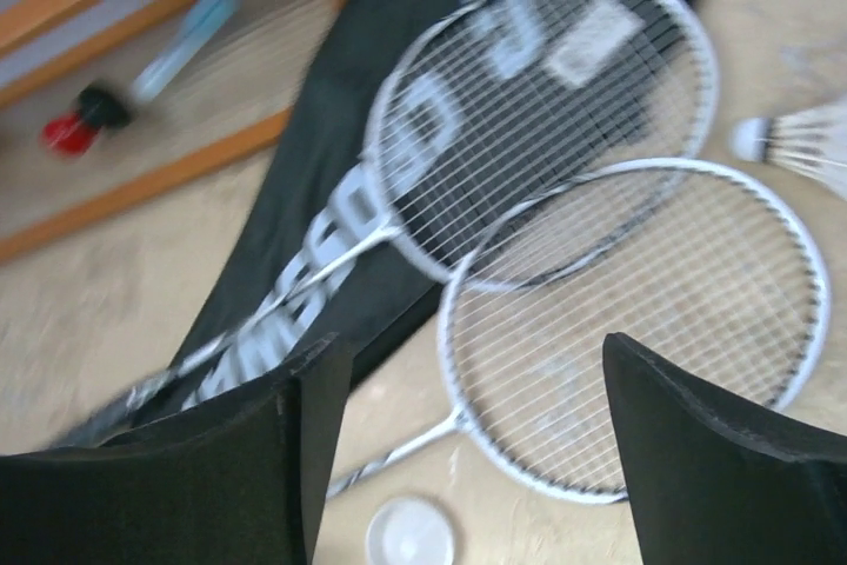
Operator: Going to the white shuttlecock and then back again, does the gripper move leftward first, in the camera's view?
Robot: no
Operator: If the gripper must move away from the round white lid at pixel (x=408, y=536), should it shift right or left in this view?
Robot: right
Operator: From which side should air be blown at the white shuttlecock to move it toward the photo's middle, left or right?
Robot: right
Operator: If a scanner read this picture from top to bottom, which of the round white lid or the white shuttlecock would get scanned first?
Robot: the white shuttlecock
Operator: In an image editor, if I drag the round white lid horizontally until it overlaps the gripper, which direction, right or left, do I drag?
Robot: right
